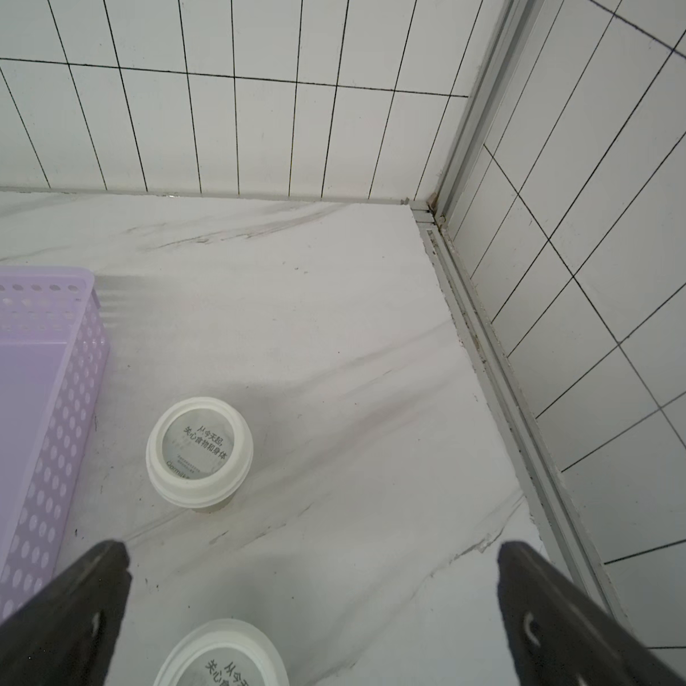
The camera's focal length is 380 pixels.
Would you say the yogurt cup at 199,449 is left or right of the gripper? Use a full sentence.
Relative to the gripper, the yogurt cup at 199,449 is on the left.
Tell me whether the jaws would still fall short of the yogurt cup at 199,449 once pushed 3 in along their axis.
yes
